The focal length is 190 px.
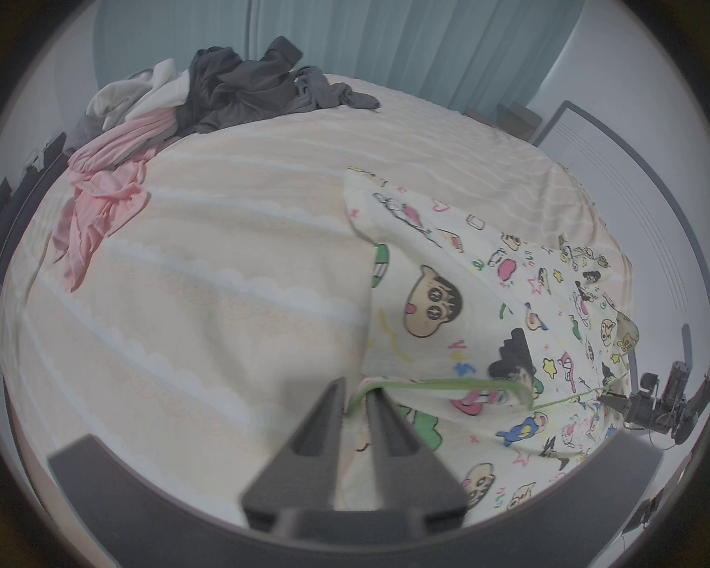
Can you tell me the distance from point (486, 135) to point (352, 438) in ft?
3.131

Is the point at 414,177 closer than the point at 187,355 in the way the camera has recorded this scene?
No

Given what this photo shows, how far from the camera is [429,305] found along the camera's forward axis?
0.123 meters

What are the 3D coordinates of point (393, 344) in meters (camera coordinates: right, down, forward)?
(0.025, 0.037, 0.114)

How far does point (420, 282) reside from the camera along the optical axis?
13.0 cm

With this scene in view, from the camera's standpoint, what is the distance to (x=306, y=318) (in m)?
0.123

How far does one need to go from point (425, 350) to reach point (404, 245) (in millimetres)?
76

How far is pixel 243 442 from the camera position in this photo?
7.9 centimetres

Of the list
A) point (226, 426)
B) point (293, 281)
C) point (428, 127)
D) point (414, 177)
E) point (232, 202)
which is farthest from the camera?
point (428, 127)

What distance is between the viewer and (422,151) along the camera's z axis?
0.942 ft

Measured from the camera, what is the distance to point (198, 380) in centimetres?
8.8

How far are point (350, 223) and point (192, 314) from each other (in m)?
0.142

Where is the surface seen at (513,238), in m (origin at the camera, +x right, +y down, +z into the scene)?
(0.216, -0.062, 0.208)

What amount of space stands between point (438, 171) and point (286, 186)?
0.234 meters

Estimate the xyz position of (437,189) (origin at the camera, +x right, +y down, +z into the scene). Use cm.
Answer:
(11.3, -12.7, 22.8)

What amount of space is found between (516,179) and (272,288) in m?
0.595

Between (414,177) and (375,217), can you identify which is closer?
(375,217)

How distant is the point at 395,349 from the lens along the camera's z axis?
11.3 cm

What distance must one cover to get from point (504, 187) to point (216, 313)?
51.0 centimetres

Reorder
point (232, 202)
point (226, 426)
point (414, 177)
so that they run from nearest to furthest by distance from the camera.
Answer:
point (226, 426), point (232, 202), point (414, 177)

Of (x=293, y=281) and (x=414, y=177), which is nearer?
(x=293, y=281)

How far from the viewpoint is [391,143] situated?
275 millimetres

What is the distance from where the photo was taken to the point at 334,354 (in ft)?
0.379
